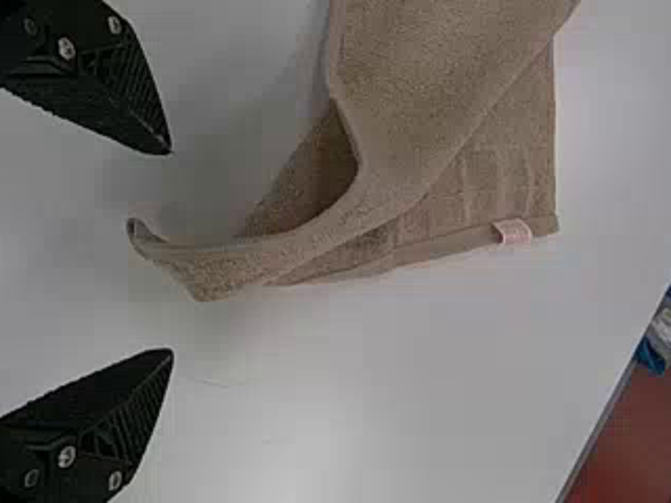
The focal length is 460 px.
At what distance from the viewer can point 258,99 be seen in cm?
24.6

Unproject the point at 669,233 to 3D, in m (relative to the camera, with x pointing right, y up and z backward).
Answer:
(0.327, 0.018, -0.435)

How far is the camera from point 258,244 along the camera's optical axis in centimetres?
20.8

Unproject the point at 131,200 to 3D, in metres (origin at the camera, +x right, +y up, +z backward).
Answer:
(-0.101, 0.025, -0.226)

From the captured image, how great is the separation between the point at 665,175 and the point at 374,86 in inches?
12.84

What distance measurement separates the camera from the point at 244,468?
0.274 metres

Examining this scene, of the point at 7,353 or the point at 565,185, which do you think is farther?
the point at 565,185

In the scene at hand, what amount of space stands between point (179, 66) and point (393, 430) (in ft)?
0.871

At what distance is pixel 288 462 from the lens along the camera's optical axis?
287 mm

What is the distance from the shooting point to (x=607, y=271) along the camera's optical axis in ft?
1.313

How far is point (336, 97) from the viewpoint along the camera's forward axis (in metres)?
0.255

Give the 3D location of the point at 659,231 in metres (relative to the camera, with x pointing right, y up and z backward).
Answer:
(0.311, 0.019, -0.427)

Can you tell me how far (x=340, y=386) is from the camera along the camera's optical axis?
0.295 m

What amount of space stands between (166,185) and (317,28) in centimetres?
12.1

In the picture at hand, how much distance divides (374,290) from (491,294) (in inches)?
4.11

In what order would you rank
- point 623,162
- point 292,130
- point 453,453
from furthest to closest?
point 623,162 > point 453,453 > point 292,130

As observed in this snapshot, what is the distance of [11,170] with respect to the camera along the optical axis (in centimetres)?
20.3

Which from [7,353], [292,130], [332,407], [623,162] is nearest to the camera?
[7,353]

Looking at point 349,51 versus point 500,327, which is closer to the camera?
point 349,51

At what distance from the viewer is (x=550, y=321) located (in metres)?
0.376

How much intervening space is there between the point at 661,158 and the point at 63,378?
497 mm

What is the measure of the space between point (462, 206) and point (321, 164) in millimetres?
109

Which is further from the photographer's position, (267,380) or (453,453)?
(453,453)
